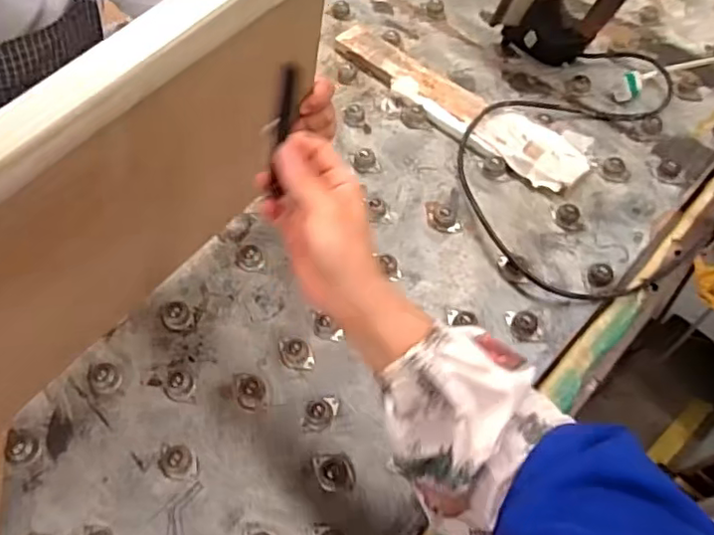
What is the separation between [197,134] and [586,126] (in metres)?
0.529

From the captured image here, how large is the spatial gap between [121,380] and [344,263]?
0.358m

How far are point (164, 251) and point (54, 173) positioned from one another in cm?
22.8

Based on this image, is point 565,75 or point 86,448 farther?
point 565,75

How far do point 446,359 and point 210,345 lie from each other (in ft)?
1.093

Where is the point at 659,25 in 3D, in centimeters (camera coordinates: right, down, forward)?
(45.9, -36.7, 92.0)

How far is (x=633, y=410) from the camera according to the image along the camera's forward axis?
1408mm

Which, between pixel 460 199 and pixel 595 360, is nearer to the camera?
pixel 595 360

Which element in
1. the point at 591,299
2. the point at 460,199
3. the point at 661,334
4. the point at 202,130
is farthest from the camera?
the point at 661,334

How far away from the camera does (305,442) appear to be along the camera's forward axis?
1.975 ft

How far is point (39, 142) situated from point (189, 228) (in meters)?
0.250

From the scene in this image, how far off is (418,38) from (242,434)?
0.625 metres

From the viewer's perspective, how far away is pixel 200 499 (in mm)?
576

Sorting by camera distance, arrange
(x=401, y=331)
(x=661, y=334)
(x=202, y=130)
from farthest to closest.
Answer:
(x=661, y=334)
(x=202, y=130)
(x=401, y=331)

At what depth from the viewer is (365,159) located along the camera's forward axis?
2.542 ft

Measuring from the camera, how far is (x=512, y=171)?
2.509 feet

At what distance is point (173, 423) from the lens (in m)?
0.613

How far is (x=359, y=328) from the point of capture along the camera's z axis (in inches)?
16.13

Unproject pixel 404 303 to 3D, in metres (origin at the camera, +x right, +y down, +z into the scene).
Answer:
(0.032, 0.024, 0.409)

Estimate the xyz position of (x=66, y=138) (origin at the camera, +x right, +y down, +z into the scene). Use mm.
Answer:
(-184, -82, 385)

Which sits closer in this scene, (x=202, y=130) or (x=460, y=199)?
(x=202, y=130)

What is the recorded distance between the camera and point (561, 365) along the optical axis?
0.653 meters

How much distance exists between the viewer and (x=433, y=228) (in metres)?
0.734
